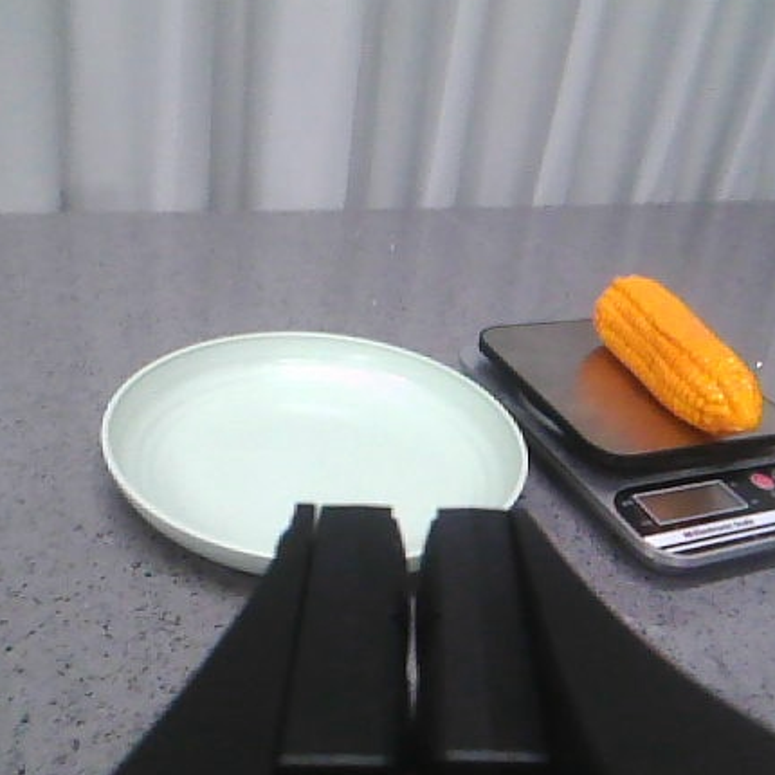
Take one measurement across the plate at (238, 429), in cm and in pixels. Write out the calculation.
True size ≈ 19.5 cm
Edges: (105, 458), (523, 443)
Apparent size = √((523 - 105)² + (458 - 443)²) = 418 px
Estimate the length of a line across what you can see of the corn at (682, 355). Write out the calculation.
True size ≈ 4.7 cm
Edges: (649, 389), (709, 329)
Apparent size = √((709 - 649)² + (389 - 329)²) = 85 px
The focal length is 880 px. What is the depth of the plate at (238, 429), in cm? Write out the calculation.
Depth = focal length × true size / apparent size = 880 × 19.5 / 418 = 41.1 cm
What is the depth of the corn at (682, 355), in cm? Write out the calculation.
Depth = focal length × true size / apparent size = 880 × 4.7 / 85 = 48.7 cm
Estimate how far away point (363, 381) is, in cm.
50.1
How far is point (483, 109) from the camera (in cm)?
82.3
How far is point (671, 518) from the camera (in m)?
0.41
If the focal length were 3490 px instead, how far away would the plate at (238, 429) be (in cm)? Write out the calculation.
Depth = focal length × true size / apparent size = 3490 × 19.5 / 418 = 162.8 cm
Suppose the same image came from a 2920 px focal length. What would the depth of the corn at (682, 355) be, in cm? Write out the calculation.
Depth = focal length × true size / apparent size = 2920 × 4.7 / 85 = 161.5 cm
